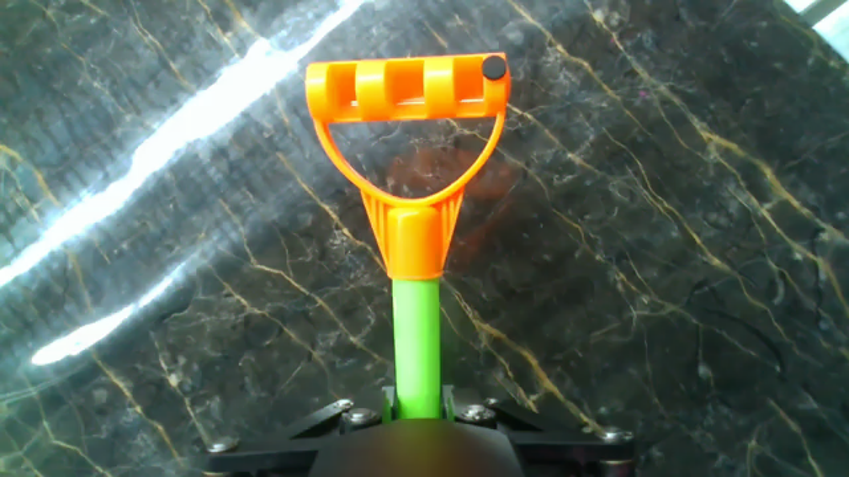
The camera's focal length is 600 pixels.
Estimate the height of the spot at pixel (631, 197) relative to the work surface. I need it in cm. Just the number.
0.0
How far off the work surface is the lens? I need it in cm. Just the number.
30.9
